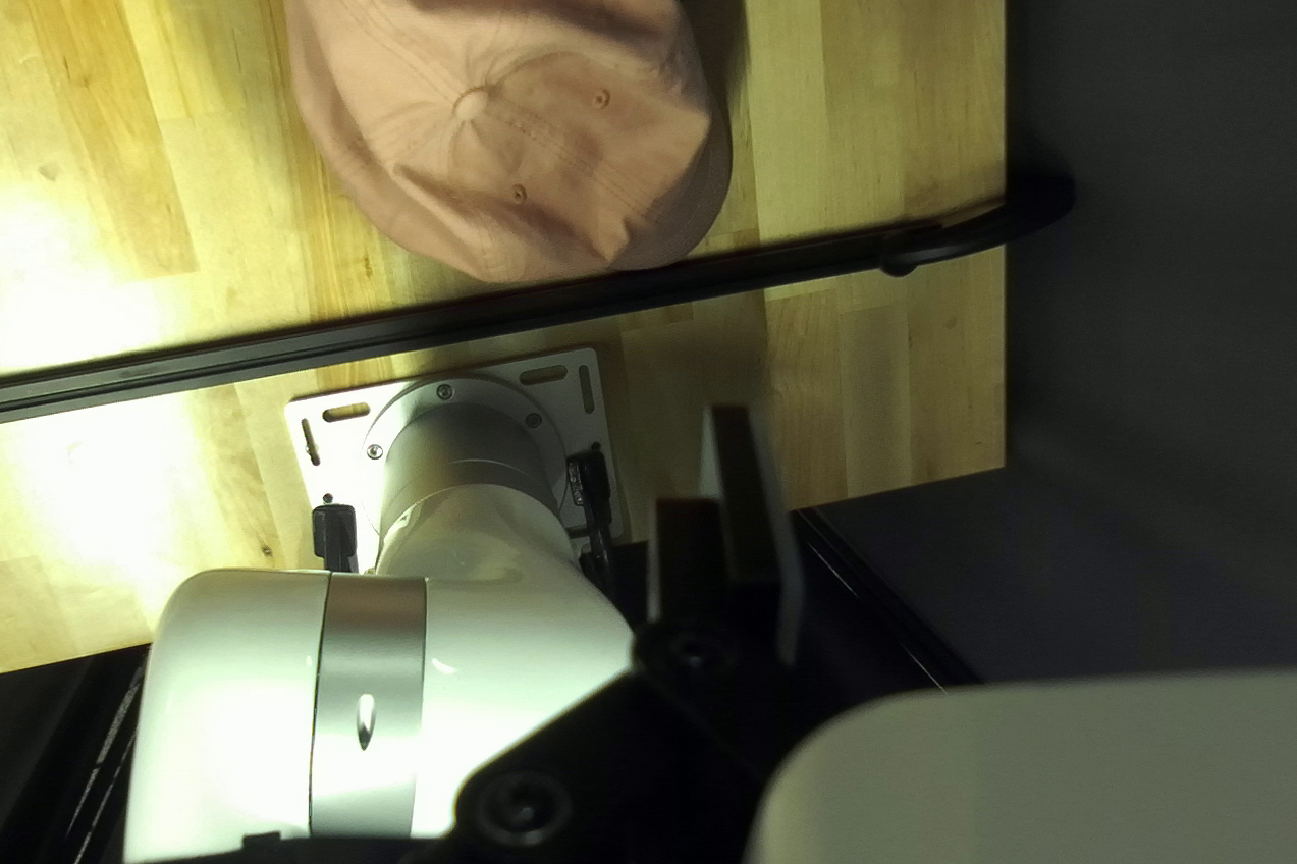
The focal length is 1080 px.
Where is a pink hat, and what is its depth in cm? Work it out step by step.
Pixel: (502, 95)
Edges: (300, 109), (719, 109)
Apparent size = 719 - 300 = 419 px
Physical size ≈ 19.1 cm
Depth = focal length · physical size / apparent size = 1080 · 19.1 / 419 = 49.2 cm
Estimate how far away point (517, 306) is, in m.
0.63
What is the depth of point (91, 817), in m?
1.16
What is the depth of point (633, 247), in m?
0.55
